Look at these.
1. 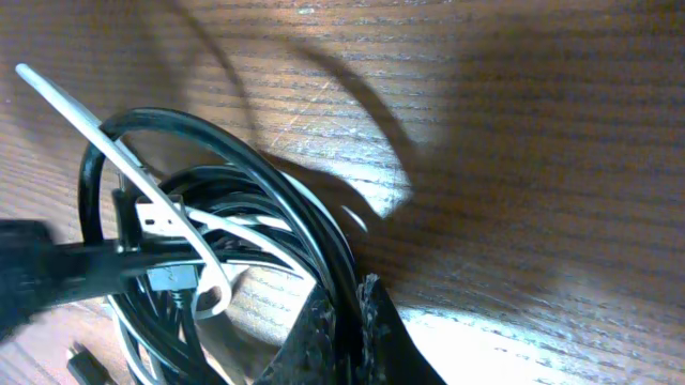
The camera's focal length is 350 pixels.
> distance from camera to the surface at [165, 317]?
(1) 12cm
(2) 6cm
(1)
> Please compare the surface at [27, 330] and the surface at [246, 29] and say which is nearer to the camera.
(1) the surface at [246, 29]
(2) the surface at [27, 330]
(1)
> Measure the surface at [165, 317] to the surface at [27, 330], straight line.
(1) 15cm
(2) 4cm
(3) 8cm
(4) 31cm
(1)
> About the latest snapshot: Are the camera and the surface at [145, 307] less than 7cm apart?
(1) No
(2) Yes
(1)
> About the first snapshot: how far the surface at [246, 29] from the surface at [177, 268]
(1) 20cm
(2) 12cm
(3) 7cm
(3)
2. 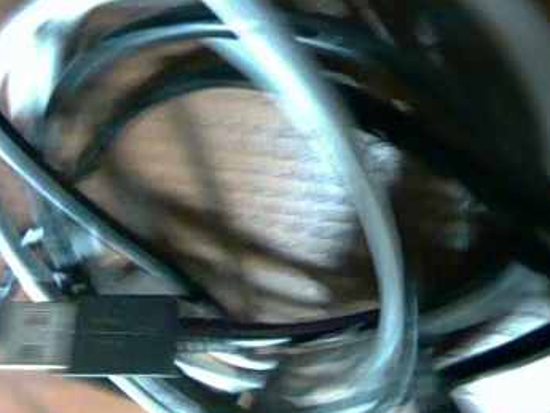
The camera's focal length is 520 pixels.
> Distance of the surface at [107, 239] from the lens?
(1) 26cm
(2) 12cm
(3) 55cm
(2)
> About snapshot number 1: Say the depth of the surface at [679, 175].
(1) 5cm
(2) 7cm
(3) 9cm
(2)
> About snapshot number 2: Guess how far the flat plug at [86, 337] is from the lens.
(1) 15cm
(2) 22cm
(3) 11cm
(3)
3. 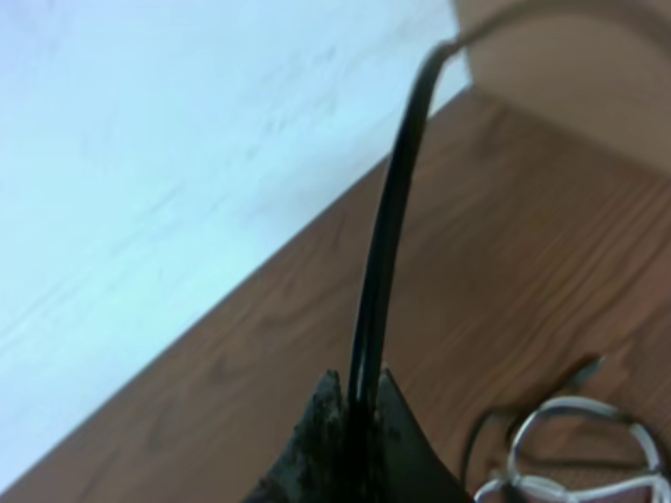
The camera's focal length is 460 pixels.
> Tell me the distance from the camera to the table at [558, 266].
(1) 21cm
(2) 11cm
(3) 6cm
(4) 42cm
(4)
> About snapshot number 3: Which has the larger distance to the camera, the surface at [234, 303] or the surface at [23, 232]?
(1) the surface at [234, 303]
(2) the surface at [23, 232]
(1)
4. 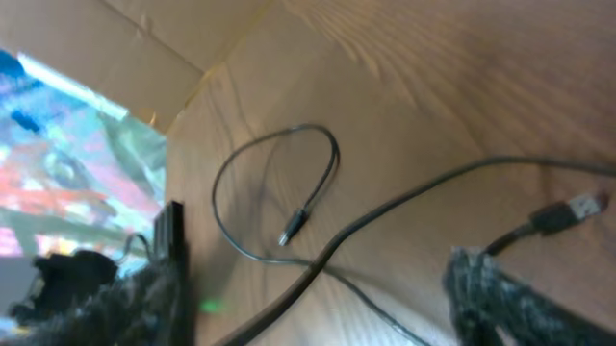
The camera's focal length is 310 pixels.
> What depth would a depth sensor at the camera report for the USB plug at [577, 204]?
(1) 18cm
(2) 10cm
(1)
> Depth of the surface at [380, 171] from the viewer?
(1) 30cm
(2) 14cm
(1)
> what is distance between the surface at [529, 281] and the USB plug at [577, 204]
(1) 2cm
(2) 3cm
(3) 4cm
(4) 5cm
(4)
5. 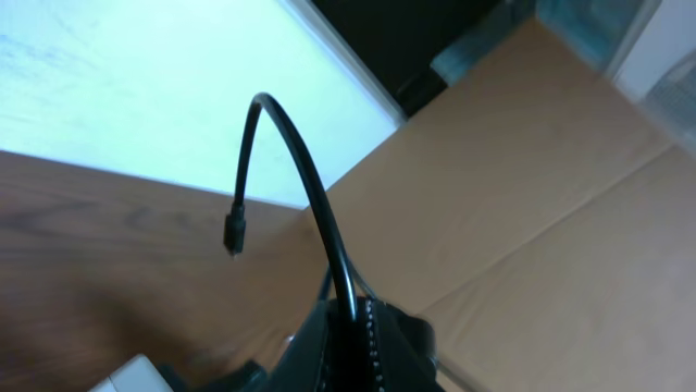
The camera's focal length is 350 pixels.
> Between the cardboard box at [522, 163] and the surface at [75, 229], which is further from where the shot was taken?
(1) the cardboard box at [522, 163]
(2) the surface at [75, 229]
(1)
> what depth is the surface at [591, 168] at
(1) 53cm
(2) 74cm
(2)
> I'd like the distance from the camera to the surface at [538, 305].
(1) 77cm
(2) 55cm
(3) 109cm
(1)
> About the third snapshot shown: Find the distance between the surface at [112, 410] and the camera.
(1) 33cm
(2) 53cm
(2)
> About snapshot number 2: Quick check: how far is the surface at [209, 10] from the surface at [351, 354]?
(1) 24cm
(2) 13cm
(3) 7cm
(3)
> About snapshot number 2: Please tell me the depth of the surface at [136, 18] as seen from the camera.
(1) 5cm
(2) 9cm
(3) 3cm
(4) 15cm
(2)
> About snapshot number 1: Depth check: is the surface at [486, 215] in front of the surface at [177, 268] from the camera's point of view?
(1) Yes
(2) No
(1)
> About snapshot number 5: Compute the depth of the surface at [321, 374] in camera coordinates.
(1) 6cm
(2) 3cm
(1)
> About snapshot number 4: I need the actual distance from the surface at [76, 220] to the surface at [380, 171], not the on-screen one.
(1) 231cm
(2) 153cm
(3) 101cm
(3)
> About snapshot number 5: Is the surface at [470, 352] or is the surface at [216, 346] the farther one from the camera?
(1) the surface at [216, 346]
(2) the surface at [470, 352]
(2)
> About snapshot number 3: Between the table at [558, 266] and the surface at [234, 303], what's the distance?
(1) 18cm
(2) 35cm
(2)
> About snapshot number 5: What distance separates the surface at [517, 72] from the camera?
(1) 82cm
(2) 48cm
(1)
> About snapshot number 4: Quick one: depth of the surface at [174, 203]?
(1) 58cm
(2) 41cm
(1)
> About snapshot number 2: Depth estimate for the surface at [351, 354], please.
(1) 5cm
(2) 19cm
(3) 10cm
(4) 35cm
(3)
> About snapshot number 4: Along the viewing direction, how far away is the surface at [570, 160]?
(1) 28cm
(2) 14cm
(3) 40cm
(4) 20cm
(4)
